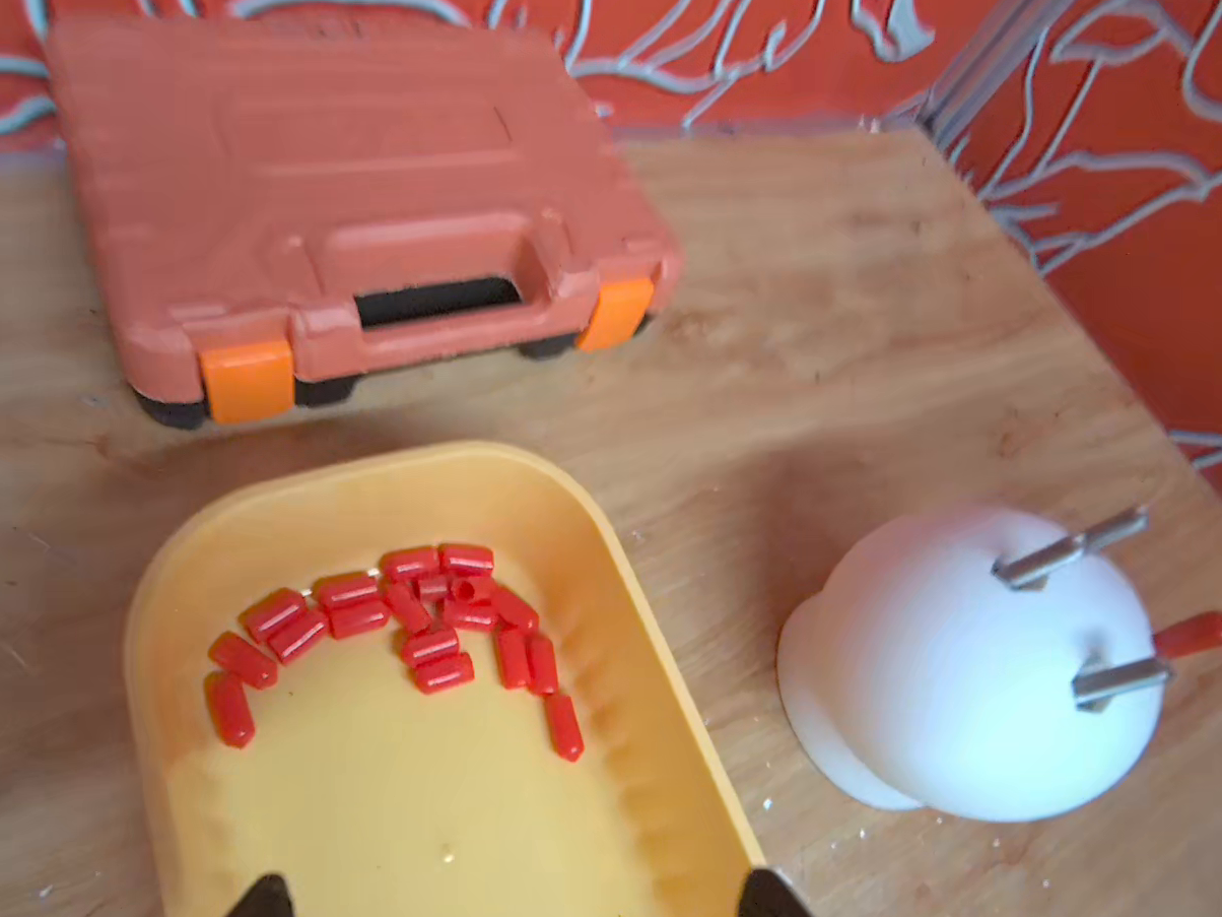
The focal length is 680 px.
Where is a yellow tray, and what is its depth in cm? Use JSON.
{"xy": [141, 658], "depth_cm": 19.8}
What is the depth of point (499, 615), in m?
0.295
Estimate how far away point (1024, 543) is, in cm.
25.0
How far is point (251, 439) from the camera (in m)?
0.307
